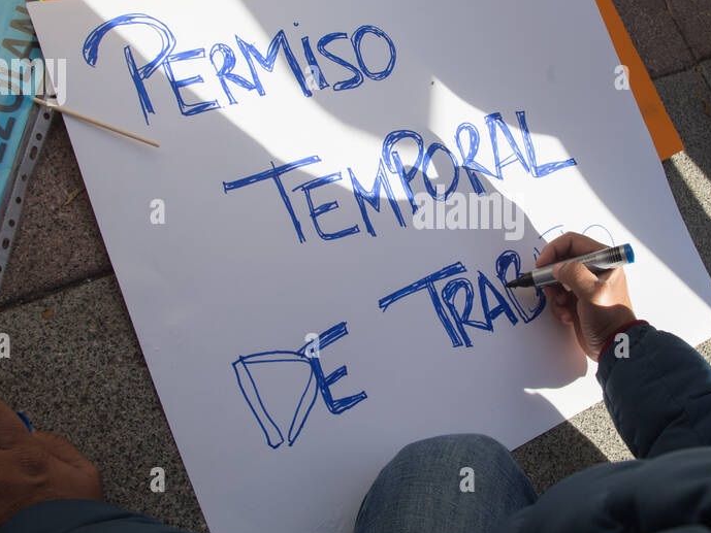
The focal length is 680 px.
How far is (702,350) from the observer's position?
46.0 inches

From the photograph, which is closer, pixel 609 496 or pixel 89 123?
pixel 609 496

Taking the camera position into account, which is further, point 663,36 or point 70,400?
point 663,36

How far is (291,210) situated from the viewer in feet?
3.25

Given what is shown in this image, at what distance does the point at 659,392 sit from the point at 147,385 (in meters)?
0.70

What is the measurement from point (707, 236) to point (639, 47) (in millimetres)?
415

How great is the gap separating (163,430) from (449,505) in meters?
0.38

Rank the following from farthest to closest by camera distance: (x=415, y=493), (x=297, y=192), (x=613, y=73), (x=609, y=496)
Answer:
(x=613, y=73)
(x=297, y=192)
(x=415, y=493)
(x=609, y=496)

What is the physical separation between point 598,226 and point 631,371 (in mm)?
284

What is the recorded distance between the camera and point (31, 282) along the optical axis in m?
0.94

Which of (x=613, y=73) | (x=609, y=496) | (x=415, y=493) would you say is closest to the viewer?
(x=609, y=496)

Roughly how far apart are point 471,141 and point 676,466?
676 mm

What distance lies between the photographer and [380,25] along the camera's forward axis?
1102mm

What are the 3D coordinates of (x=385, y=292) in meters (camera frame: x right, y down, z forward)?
(0.05, 0.04, 0.99)

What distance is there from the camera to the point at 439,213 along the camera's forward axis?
1046 millimetres

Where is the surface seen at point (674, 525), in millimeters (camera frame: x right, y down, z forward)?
(248, 202, 494)

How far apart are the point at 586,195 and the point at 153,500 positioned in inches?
31.6

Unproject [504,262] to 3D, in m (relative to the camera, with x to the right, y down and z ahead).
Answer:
(0.24, -0.01, 1.05)

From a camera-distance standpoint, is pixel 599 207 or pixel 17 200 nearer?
pixel 17 200

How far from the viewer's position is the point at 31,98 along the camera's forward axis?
38.3 inches

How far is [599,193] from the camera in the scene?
1136mm

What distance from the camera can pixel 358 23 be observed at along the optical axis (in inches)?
43.0

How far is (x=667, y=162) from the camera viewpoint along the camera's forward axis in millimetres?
1249
